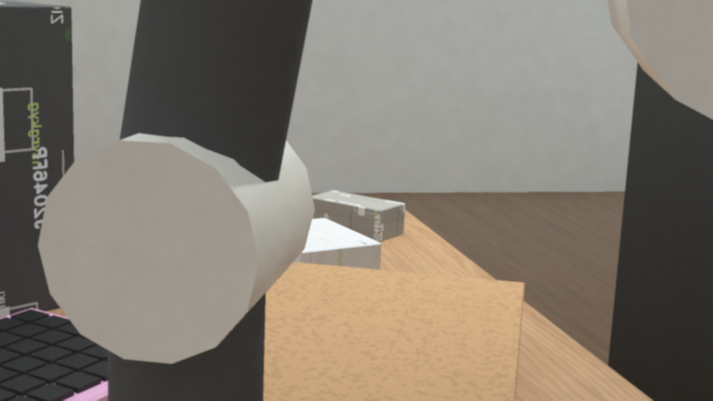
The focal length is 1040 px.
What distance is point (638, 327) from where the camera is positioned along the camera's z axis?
43.52 inches

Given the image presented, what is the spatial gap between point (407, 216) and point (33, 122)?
0.433 metres

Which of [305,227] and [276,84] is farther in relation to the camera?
[305,227]

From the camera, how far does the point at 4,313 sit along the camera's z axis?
656 mm

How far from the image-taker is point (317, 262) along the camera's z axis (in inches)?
29.88

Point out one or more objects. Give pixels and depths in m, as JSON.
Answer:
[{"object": "box", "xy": [361, 214], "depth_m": 0.897}]

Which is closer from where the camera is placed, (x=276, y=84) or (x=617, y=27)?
(x=617, y=27)

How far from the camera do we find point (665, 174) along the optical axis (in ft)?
3.443

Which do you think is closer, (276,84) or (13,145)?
(276,84)

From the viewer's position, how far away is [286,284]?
0.632 m

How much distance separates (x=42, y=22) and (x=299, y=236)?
0.335 meters

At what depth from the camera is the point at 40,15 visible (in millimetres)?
639

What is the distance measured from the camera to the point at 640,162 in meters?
1.096

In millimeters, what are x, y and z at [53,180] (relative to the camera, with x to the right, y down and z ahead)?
(-194, -13, 665)

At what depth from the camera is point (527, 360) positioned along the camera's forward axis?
626mm

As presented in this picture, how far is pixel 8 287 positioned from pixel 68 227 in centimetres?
35.2

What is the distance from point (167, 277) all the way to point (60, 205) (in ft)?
0.135

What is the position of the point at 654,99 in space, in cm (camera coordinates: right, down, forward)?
(30.7, -10.4, 106.8)
